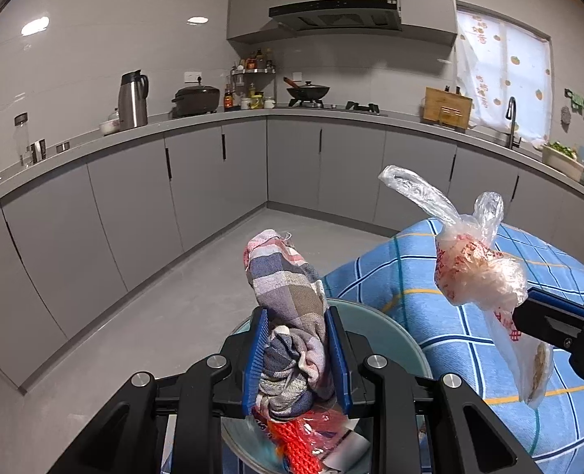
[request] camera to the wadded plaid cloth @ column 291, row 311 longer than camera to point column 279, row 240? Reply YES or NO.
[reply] NO
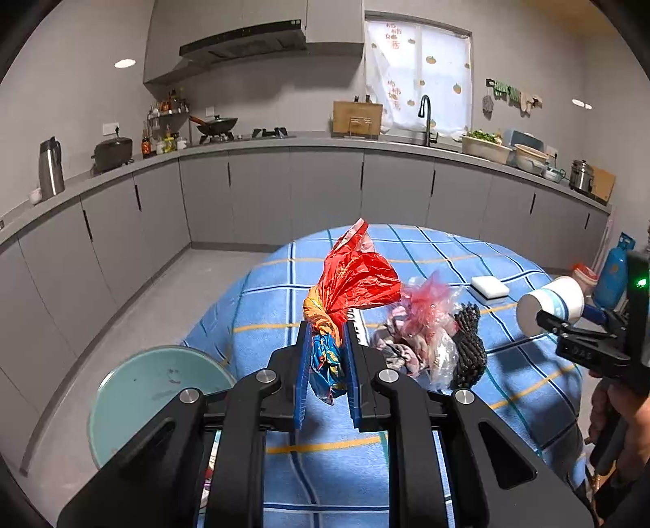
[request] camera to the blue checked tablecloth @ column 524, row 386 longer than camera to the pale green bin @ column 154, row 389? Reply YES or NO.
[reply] NO
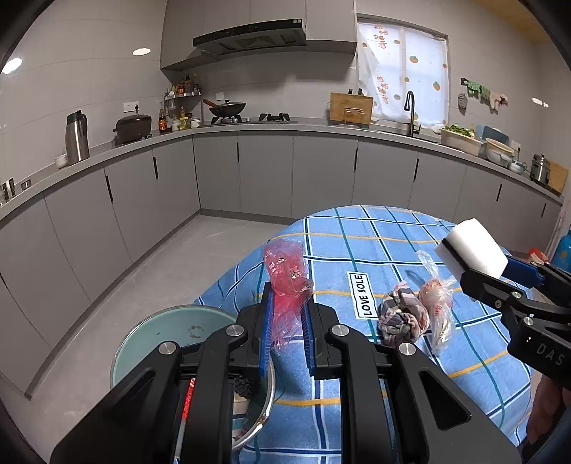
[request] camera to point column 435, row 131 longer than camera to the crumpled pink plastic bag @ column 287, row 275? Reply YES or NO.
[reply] YES
